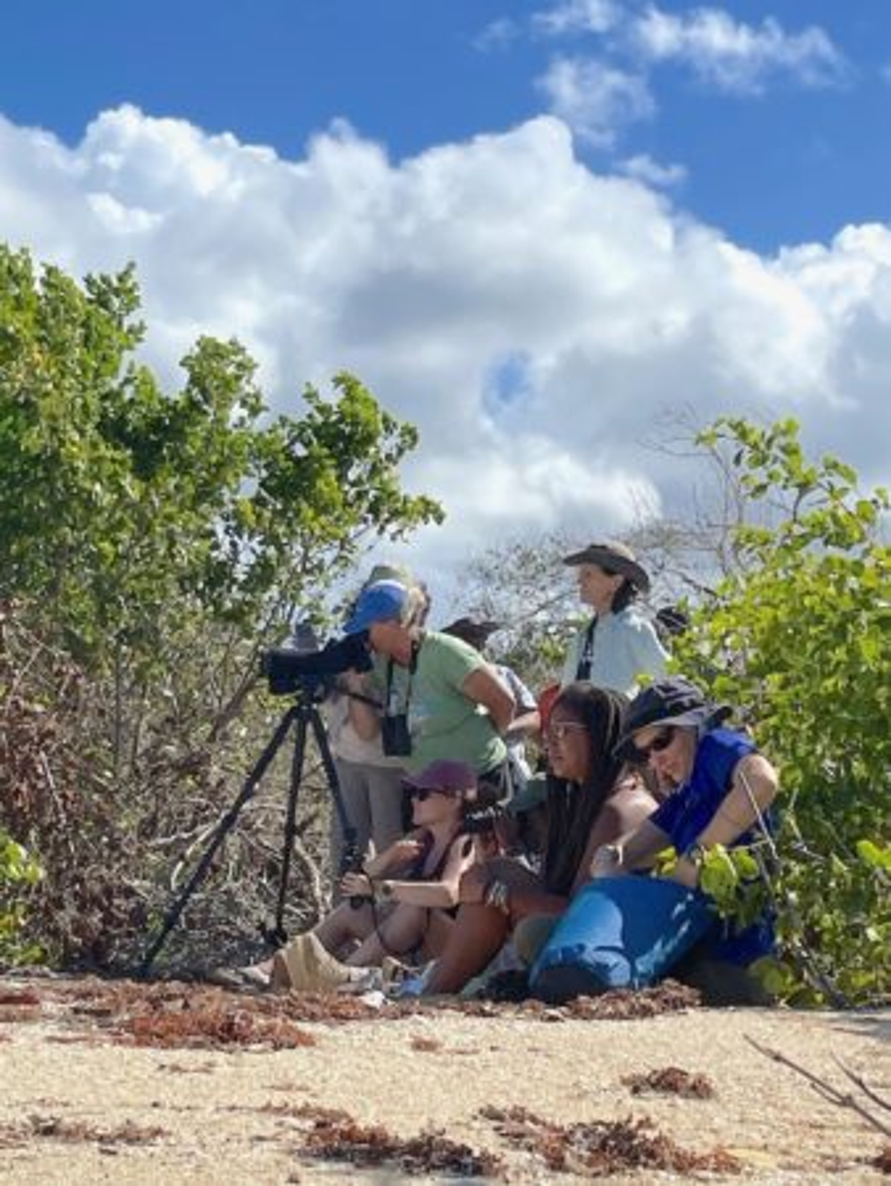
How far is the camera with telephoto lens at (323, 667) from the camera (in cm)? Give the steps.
Endpoints: (262, 674), (370, 651)
Physical span ~ 38.5 cm
Span in the image = sqrt((370 - 262)**2 + (674 - 651)**2) = 110 px
Focal length ~ 2260 px
Depth = focal length * physical span / span in the image = 2260 * 38.5 / 110 = 791.0 cm
